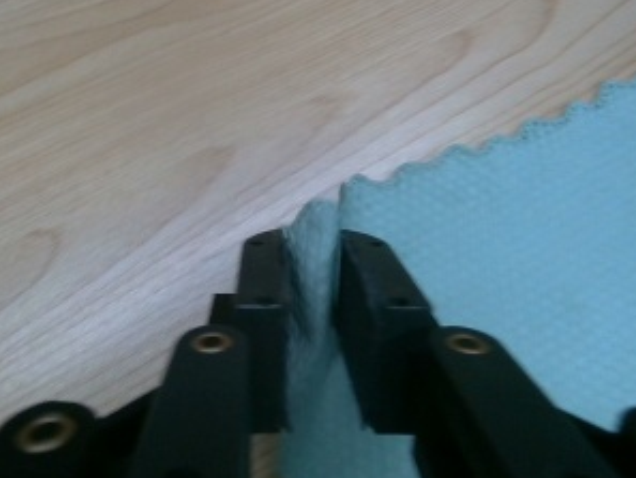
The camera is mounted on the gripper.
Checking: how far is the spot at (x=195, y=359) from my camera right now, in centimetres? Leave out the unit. 6.5
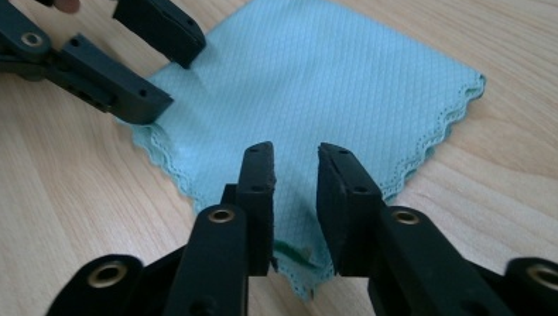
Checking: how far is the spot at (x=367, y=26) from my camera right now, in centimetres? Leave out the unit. 16.3
